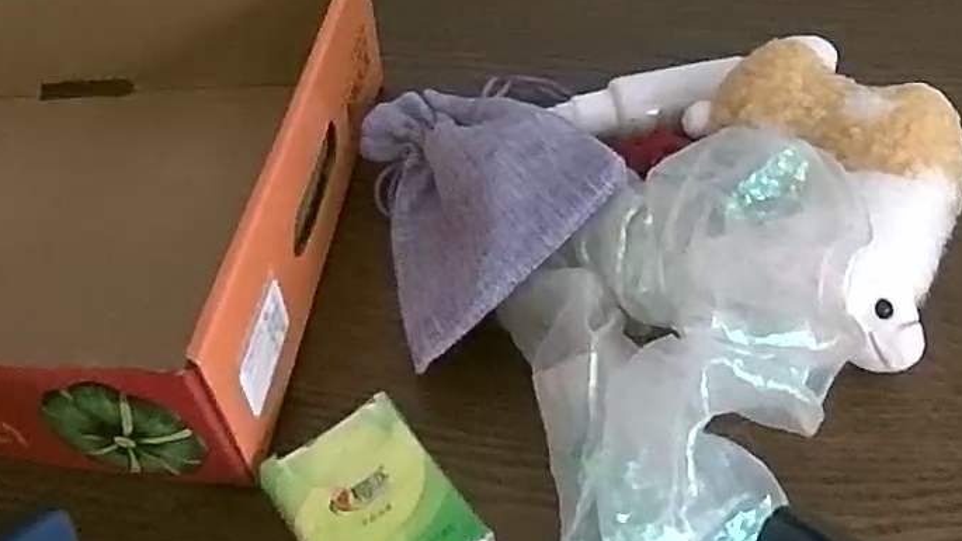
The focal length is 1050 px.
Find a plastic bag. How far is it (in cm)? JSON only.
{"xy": [735, 250], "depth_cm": 30.7}
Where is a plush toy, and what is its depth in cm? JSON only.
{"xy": [898, 144], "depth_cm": 34.0}
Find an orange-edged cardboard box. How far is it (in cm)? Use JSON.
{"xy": [24, 219], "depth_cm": 47.1}
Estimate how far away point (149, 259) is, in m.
0.439
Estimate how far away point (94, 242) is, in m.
0.453
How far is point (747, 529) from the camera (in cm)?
30.0
